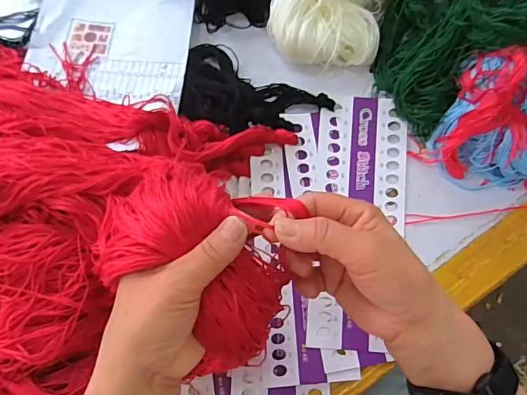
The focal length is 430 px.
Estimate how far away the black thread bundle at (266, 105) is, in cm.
41.1
